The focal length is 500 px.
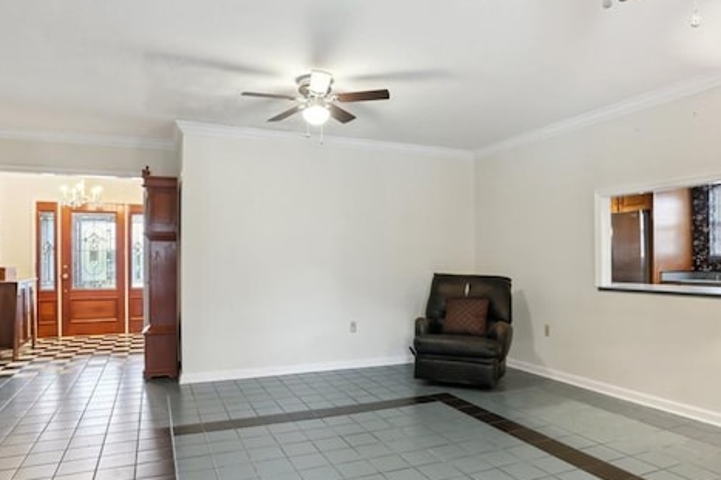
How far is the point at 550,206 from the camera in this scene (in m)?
5.21

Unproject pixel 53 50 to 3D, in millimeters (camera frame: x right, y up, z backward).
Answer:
(-1981, 1218, -3315)

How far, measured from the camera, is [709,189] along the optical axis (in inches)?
248

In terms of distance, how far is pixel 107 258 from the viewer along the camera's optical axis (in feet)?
27.3

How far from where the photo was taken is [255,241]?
5273 millimetres

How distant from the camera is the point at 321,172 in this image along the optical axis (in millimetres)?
5602

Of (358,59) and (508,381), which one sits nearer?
(358,59)

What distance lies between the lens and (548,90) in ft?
13.4

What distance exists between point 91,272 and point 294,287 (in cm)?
464

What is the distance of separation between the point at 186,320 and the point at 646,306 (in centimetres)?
419

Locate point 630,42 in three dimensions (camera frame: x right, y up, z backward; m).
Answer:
(1.68, 1.22, -3.20)

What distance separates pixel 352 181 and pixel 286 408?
106 inches

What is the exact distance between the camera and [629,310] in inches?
169

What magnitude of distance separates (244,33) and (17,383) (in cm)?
428

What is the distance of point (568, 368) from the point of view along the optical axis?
4864 mm

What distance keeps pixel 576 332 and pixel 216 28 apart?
13.3 feet

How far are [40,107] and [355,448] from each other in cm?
402

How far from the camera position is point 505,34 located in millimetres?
3080

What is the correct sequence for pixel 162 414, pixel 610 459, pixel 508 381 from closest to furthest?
pixel 610 459
pixel 162 414
pixel 508 381

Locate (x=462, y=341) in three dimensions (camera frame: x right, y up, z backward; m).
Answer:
(0.95, -0.95, -4.62)

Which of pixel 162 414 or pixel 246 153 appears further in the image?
pixel 246 153

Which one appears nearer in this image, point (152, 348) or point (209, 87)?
point (209, 87)

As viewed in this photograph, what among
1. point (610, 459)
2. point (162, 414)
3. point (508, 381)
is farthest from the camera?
point (508, 381)
